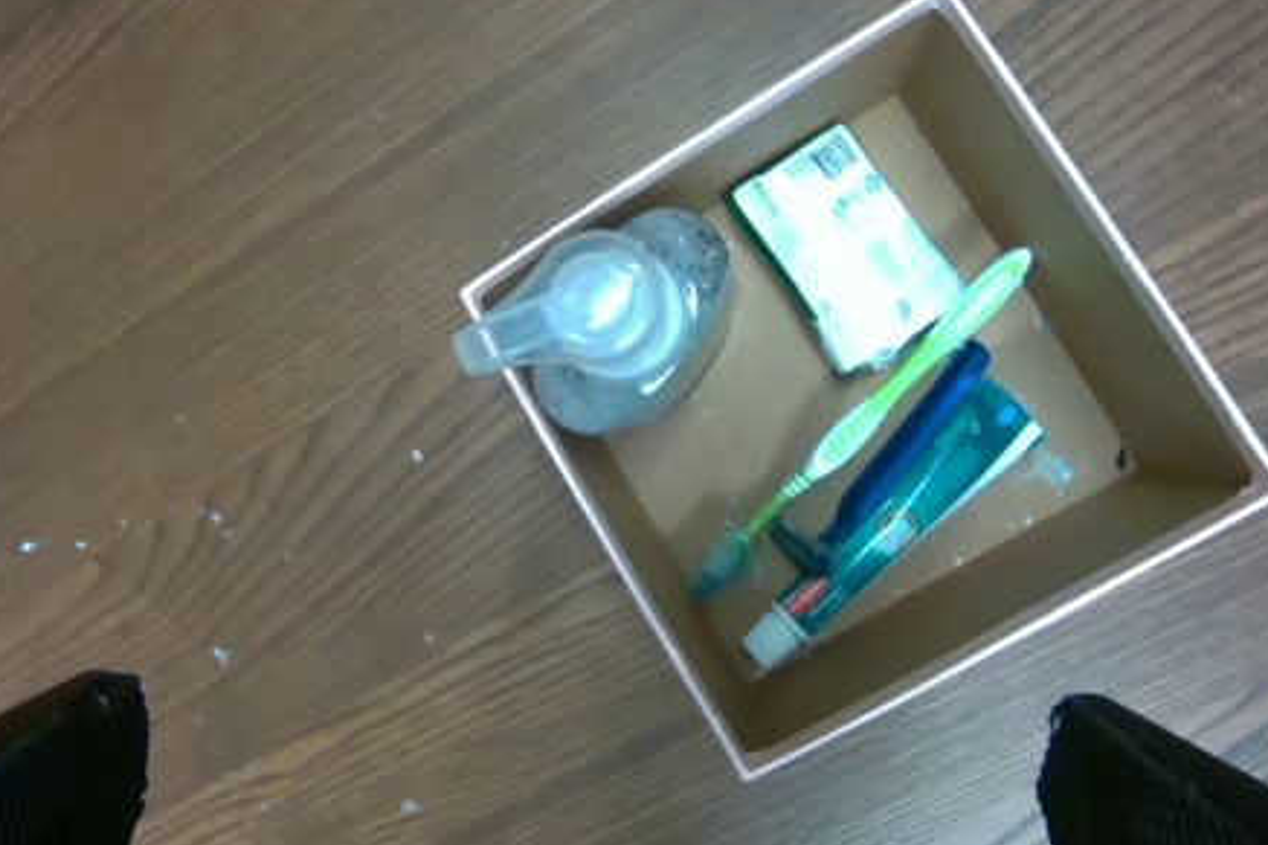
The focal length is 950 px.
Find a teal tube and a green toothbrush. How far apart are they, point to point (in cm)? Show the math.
Teal tube: at (987, 437), depth ≈ 37.4 cm
Green toothbrush: at (982, 300), depth ≈ 35.4 cm
Gap across the image ≈ 5.3 cm
Depth gap = 37.4 − 35.4 = 2.0 cm
Distance = √(gap across the image² + depth gap²) = √(5.3² + 2.0²) = 5.7 cm
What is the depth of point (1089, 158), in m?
0.381
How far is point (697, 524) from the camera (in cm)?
40.5
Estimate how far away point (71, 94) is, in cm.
46.6
